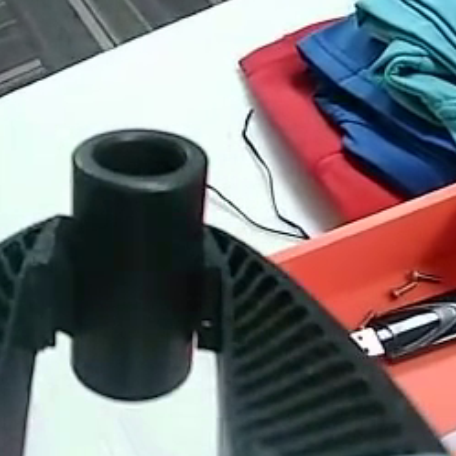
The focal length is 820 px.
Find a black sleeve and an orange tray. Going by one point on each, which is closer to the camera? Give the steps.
Black sleeve: pixel (138, 259), depth ≈ 12.3 cm
Orange tray: pixel (449, 381), depth ≈ 34.0 cm
Comparison: 12.3 < 34.0
Closer to the camera: black sleeve
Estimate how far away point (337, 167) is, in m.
0.401
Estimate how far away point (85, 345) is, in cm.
13.3
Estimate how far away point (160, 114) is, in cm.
46.9
